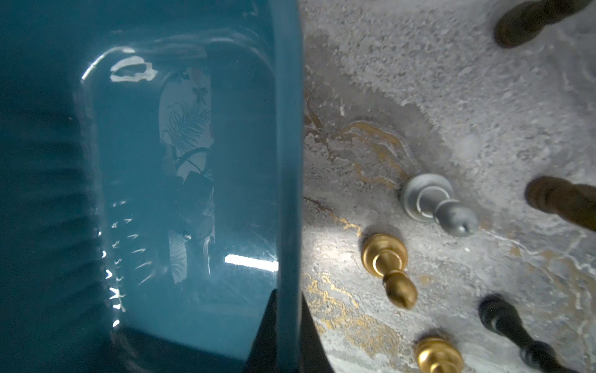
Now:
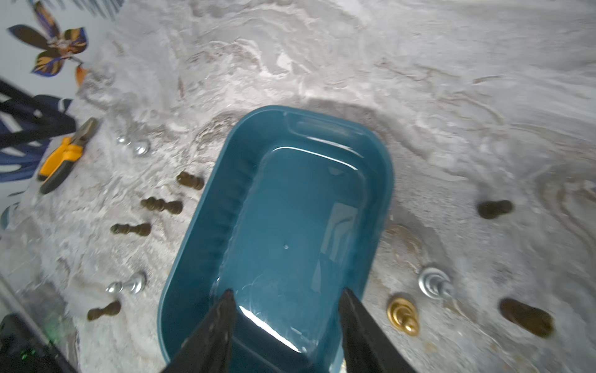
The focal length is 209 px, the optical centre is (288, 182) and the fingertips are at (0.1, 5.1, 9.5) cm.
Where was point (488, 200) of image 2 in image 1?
[519, 4]
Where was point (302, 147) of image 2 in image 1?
[132, 42]
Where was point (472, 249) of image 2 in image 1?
[485, 117]
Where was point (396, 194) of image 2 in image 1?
[340, 62]
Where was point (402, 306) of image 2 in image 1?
[383, 250]
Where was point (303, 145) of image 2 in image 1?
[127, 36]
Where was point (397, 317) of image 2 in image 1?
[378, 267]
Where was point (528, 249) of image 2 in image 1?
[585, 80]
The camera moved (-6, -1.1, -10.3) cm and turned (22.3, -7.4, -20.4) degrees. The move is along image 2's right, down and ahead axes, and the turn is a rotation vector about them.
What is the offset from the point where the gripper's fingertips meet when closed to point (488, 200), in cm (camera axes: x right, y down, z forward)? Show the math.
Match in image 1: (519, 4)
Lens distortion: small
With the camera's turn undone = (519, 4) rotated by (-22.3, 7.4, 20.4) degrees = (578, 183)
Shift in x = 578 - 488 = 90 px
Pixels from centre = 578 - 288 = 290 px
Depth = (focal length · move right - pixels from centre · move ahead) / shift = (209 · (-6) - 290 · (-10.3)) / 90 = (-1254 - (-2987)) / 90 = 1733 / 90 = 19.3 cm
Right of the camera = (x - centre x) · depth / focal length = (488 - 288) · 19.3 / 209 = 18.5 cm
Down from the camera = (y - centre y) · depth / focal length = (200 - 182) · 19.3 / 209 = 1.7 cm
Offset = (right, down, depth) - fingertips = (18.5, 1.7, 19.3) - (0.1, 5.1, 9.5) = (18.4, -3.4, 9.8) cm
Is that point where the fingertips would close? no
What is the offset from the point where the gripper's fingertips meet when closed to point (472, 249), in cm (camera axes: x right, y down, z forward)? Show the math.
Match in image 1: (485, 117)
Lens distortion: small
With the camera's turn undone = (485, 117) rotated by (-22.3, 7.4, 20.4) degrees = (546, 286)
Shift in x = 546 - 472 = 74 px
Pixels from centre = 546 - 288 = 258 px
Depth = (focal length · move right - pixels from centre · move ahead) / shift = (209 · (-6) - 258 · (-10.3)) / 74 = (-1254 - (-2657.4)) / 74 = 1403.4 / 74 = 19.0 cm
Right of the camera ≈ 16.8 cm
Down from the camera ≈ 5.8 cm
Offset = (right, down, depth) - fingertips = (16.8, 5.8, 19.0) - (0.1, 5.1, 9.5) = (16.7, 0.7, 9.5) cm
Is that point where the fingertips would close? no
